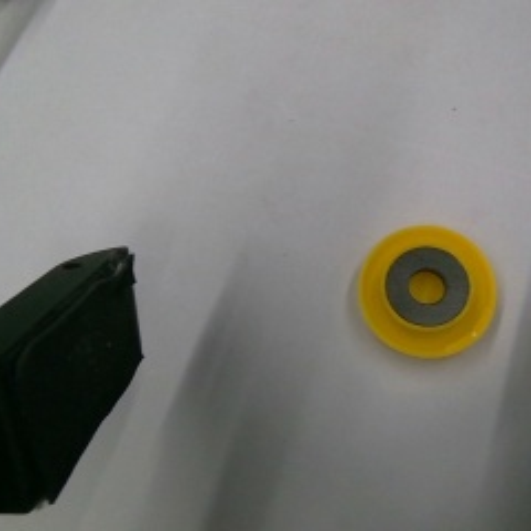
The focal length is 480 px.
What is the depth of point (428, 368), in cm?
10.7
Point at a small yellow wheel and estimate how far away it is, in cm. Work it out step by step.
Position in the image: (425, 290)
Opposite edges: (359, 292), (496, 292)
Apparent span = 496 - 359 = 137 px
Real span ≈ 3.0 cm
Depth = focal length × real span / apparent span = 480 × 3.0 / 137 = 10.5 cm
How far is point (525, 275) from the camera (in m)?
0.111
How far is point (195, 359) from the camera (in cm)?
11.1
